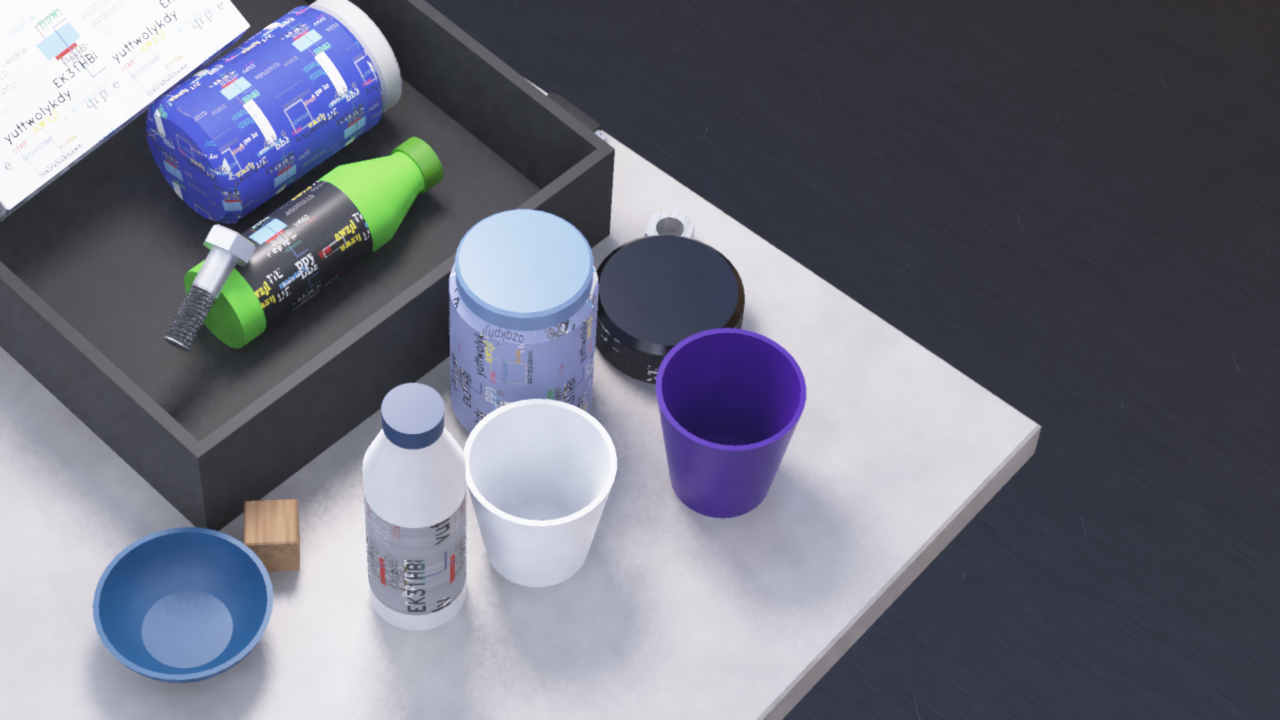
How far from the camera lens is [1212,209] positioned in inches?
115.35

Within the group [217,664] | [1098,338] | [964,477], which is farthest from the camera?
[1098,338]

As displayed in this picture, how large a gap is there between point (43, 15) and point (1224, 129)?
1.695 meters

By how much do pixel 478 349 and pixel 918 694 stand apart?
3.840ft

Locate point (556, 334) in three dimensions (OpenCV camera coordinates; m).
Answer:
(-0.043, -0.013, 1.482)

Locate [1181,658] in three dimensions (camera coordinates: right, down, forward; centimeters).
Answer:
(48.9, 27.0, 261.1)

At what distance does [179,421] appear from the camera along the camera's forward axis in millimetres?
1560

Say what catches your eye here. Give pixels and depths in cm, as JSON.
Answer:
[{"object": "cup", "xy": [731, 409], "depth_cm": 155.6}, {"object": "can", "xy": [662, 300], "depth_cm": 158.5}]

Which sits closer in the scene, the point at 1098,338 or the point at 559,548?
the point at 559,548

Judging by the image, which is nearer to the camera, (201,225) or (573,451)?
(573,451)

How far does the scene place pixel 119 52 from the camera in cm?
159.3

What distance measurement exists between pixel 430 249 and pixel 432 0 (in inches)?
57.11

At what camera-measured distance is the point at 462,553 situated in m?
1.464

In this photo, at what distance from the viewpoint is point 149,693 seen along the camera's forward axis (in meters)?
1.463

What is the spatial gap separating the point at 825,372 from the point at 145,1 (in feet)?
1.410

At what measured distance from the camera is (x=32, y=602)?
4.894 ft

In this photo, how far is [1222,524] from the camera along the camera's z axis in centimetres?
270.0

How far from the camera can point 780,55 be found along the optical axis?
3.028 meters
